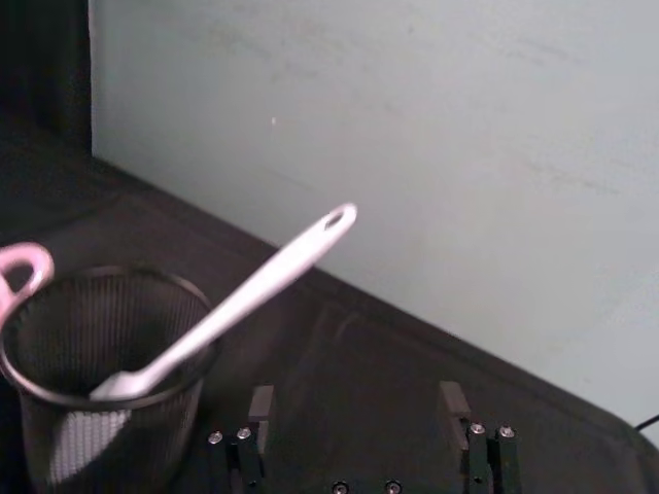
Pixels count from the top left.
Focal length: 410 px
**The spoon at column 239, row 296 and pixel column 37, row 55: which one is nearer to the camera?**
The spoon at column 239, row 296 is nearer the lens.

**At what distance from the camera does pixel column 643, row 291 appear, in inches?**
Roughly 24.8 inches.

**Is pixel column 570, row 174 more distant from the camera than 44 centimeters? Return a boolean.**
true

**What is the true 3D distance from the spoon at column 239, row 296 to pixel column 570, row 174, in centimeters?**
My estimate is 59.3 centimeters.

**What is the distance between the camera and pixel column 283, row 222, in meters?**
Approximately 0.810 meters.

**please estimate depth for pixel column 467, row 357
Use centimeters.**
39.7 centimeters.

